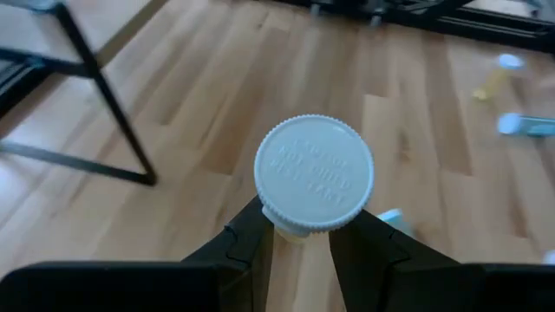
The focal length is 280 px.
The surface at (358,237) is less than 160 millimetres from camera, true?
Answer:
Yes.
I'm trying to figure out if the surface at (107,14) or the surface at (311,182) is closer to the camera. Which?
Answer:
The surface at (311,182).
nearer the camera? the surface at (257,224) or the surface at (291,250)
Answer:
The surface at (257,224).
